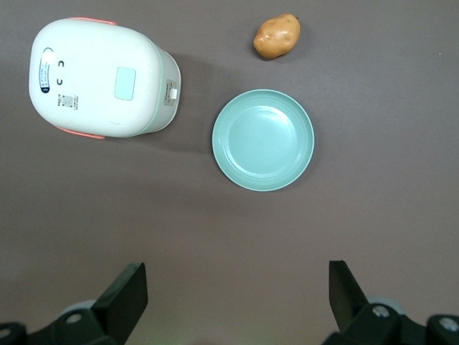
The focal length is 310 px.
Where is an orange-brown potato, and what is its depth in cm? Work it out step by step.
Pixel: (277, 35)
Edges: (253, 45), (299, 28)
Size in pixels = sqrt((299 - 253)**2 + (45 - 28)**2) = 49 px
Real size ~ 8.8 cm
Distance from the camera = focal length * real size / size in pixels = 310 * 8.8 / 49 = 55.7 cm
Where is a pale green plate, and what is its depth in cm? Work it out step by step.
Pixel: (262, 133)
Edges: (247, 188), (279, 92)
Size in pixels = sqrt((279 - 247)**2 + (188 - 92)**2) = 101 px
Real size ~ 19.8 cm
Distance from the camera = focal length * real size / size in pixels = 310 * 19.8 / 101 = 60.8 cm
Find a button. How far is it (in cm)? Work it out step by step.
Pixel: (125, 75)
Edges: (123, 99), (127, 67)
Size in pixels = sqrt((127 - 123)**2 + (99 - 67)**2) = 32 px
Real size ~ 4.5 cm
Distance from the camera = focal length * real size / size in pixels = 310 * 4.5 / 32 = 43.6 cm
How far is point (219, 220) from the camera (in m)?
0.65
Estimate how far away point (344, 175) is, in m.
0.63
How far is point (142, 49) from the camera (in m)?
0.43
